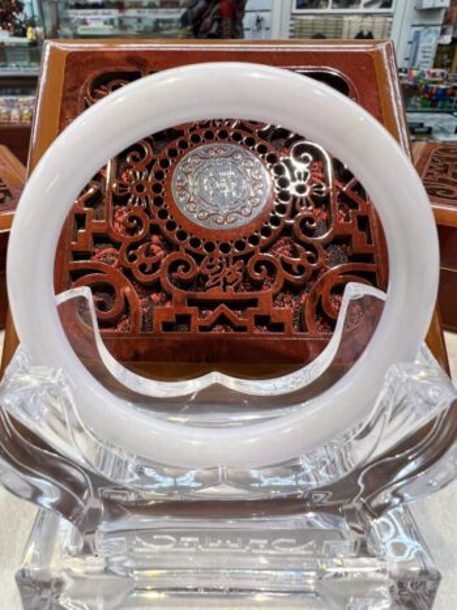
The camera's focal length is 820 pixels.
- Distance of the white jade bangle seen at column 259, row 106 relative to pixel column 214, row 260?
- About 5.2 centimetres.
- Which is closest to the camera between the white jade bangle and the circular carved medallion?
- The white jade bangle.
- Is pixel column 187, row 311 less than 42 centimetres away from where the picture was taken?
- Yes.
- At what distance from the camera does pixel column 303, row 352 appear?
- About 18.6 centimetres.
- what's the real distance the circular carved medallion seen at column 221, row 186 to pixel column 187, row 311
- About 3.1 centimetres.
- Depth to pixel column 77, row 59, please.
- About 19.8 centimetres.
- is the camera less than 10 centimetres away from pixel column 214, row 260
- No.
